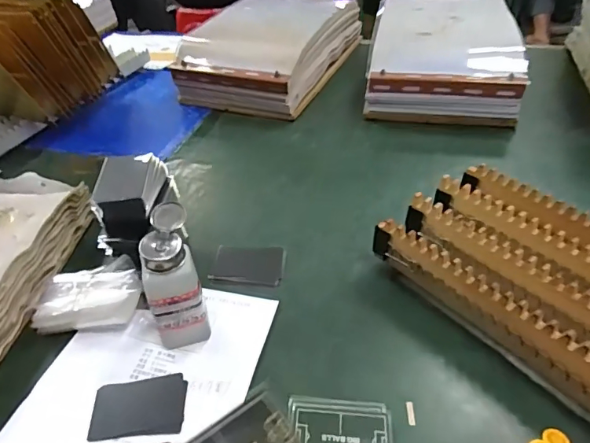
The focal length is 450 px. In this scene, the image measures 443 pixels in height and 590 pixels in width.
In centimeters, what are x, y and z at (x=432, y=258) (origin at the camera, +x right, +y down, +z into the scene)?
(14.2, 3.8, 47.0)

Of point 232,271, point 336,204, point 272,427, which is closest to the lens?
point 272,427

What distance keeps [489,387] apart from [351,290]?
0.546ft

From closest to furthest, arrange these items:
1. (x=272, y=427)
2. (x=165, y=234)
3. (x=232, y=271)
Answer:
(x=272, y=427)
(x=165, y=234)
(x=232, y=271)

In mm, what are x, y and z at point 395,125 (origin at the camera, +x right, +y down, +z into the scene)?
(183, -175, 835)

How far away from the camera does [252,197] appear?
2.219 feet

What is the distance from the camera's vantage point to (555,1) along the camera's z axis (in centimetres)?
230.1

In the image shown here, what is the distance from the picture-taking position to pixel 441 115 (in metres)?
0.80

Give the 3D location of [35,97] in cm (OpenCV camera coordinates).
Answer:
(-46.2, -22.0, 78.3)

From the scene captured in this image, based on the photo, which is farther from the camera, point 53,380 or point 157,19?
point 157,19

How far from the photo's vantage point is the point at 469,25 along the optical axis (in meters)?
0.86

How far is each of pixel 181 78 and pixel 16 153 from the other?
0.34 m

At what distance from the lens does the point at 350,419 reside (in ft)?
1.32

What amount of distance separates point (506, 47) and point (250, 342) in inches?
26.97

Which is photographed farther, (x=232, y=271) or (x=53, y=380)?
(x=232, y=271)

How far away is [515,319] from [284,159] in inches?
17.37

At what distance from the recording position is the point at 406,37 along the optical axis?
33.61 inches

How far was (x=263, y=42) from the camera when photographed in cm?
85.4

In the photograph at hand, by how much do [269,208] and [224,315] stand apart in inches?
7.69

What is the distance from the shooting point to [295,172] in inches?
28.20

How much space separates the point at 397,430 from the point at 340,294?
15.7 centimetres

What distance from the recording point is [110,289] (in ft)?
1.65

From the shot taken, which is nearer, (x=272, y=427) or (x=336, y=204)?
(x=272, y=427)
